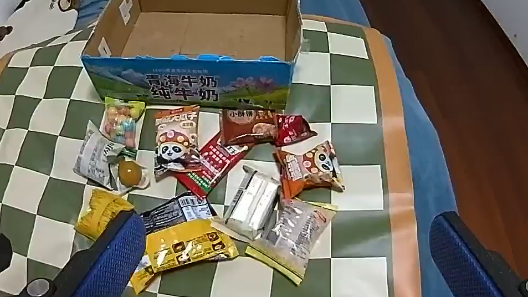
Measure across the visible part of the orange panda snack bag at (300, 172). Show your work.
Actual span ≈ 8.8 cm
Opposite edges: (280, 176), (338, 165)
Span in pixels = √((338 - 280)² + (176 - 165)²) = 59 px
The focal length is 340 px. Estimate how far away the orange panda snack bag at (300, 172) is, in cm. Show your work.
Depth = focal length · actual span / span in pixels = 340 · 8.8 / 59 = 50.7 cm
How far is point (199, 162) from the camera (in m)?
0.510
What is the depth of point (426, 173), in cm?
53.0
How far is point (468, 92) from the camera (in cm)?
157.1
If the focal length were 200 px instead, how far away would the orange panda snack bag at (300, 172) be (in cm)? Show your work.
Depth = focal length · actual span / span in pixels = 200 · 8.8 / 59 = 29.8 cm
